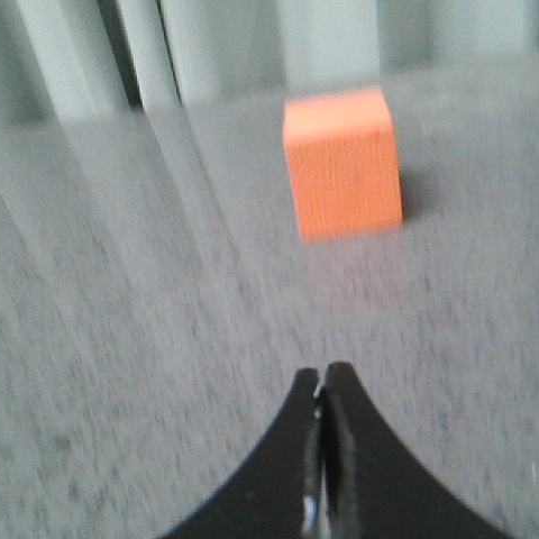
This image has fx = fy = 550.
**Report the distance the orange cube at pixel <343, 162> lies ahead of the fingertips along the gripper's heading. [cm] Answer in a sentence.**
The remaining forward travel before the fingers are even with the orange cube at pixel <343, 162> is 20.2 centimetres.

